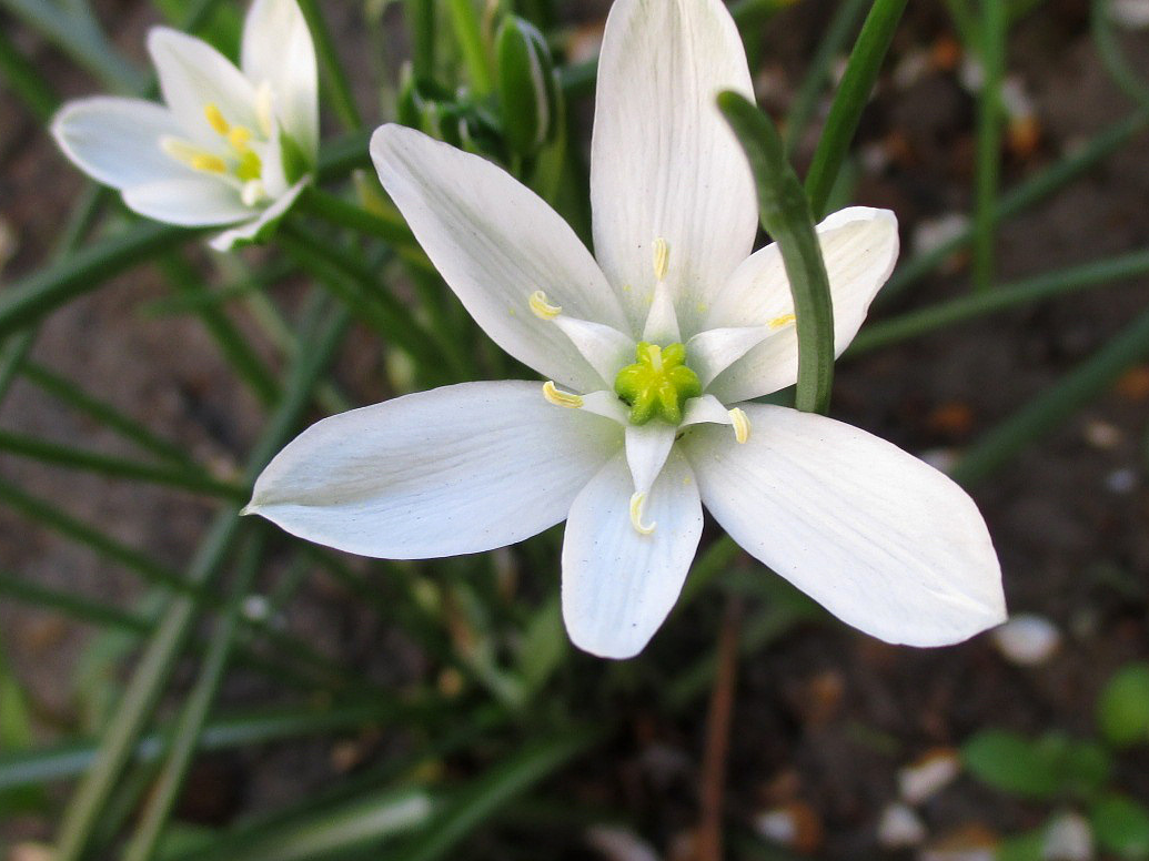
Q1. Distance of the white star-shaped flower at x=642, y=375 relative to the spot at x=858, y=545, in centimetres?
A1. 1.7 centimetres

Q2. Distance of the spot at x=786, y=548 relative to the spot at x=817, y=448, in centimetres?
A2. 0.6 centimetres

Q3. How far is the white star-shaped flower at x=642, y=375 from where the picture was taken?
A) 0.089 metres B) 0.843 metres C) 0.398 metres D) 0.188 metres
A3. A) 0.089 metres

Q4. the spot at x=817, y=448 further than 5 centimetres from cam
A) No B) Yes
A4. B) Yes

